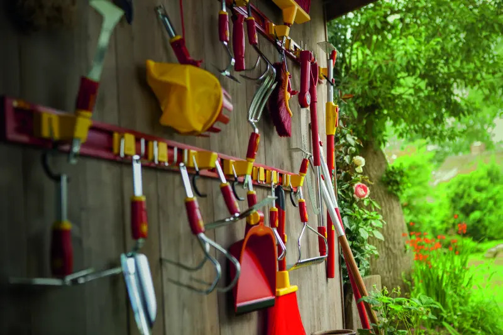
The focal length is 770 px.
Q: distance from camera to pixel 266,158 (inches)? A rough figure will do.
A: Approximately 131 inches.
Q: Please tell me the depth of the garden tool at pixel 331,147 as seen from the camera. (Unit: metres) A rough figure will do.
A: Approximately 4.04 metres.
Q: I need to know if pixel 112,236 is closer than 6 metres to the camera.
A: Yes.
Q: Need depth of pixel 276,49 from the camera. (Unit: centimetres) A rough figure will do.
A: Approximately 351 centimetres.
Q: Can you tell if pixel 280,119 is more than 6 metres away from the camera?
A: No.
